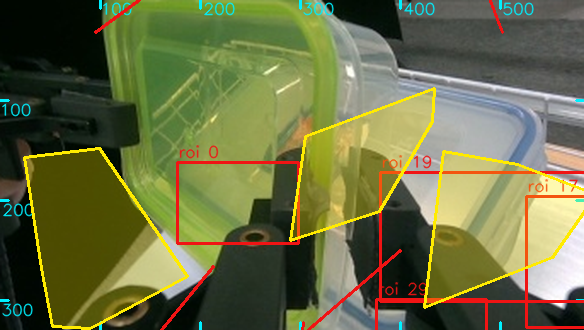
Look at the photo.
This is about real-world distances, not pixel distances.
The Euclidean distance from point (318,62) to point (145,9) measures 4.9 inches.
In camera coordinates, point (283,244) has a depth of 2.6 inches.
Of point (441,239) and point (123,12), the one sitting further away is point (123,12).
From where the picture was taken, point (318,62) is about 3.4 inches away.
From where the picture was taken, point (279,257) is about 2.4 inches away.
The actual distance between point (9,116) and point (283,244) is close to 7.2 inches.
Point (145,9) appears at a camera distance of 6.8 inches.
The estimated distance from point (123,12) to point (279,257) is 6.6 inches.
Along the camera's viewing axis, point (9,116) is 7.1 inches out.
